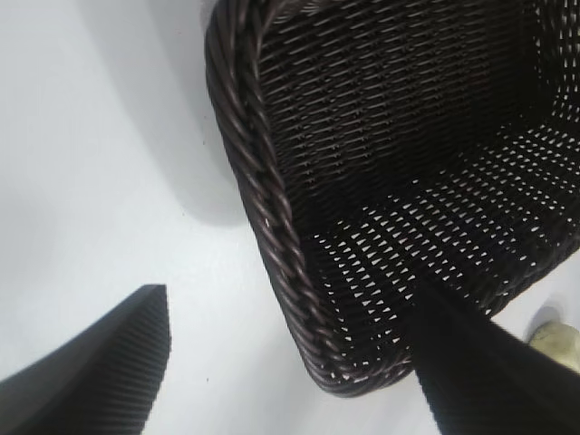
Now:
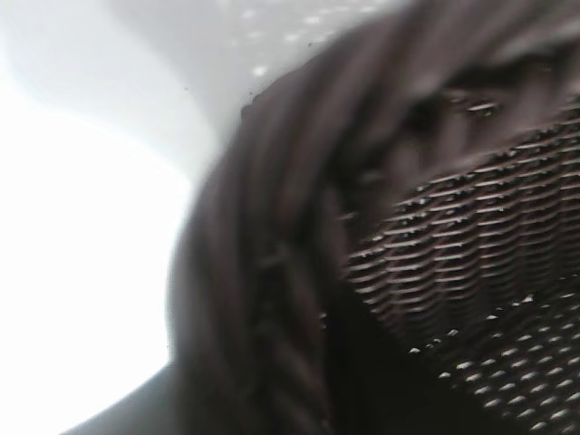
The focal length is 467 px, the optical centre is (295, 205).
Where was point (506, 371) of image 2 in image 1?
[405, 217]
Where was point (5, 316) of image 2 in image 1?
[71, 189]
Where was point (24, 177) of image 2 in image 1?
[79, 91]
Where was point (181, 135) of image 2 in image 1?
[172, 61]
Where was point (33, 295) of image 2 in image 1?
[87, 174]
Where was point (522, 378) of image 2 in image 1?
[415, 220]
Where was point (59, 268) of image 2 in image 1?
[103, 154]
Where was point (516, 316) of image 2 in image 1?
[410, 186]
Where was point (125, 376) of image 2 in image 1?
[149, 235]
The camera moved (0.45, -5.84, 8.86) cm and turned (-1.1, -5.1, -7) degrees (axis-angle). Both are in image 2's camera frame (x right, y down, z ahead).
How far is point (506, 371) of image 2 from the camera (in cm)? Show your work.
Match in image 1: (405, 217)
Lens distortion: small
With the camera's turn undone = (405, 217) rotated by (1.1, 5.1, 7) degrees = (448, 224)
Shift in y = 224 - 371 = -147 px
Pixels from centre = 224 - 205 = 19 px
Depth = (focal length × move down - pixels from centre × move ahead) / shift = (467 × (-5.84) - 19 × 8.86) / (-147) = (-2727.28 - 168.34) / (-147) = -2895.62 / (-147) = 19.7 cm
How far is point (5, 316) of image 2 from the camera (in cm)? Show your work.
Match in image 1: (71, 189)
Lens distortion: small
With the camera's turn undone = (71, 189) rotated by (1.1, 5.1, 7) degrees = (124, 157)
Shift in y = 157 - 316 = -159 px
Pixels from centre = 157 - 205 = -48 px
Depth = (focal length × move down - pixels from centre × move ahead) / shift = (467 × (-5.84) - (-48) × 8.86) / (-159) = (-2727.28 - (-425.28)) / (-159) = -2302 / (-159) = 14.5 cm
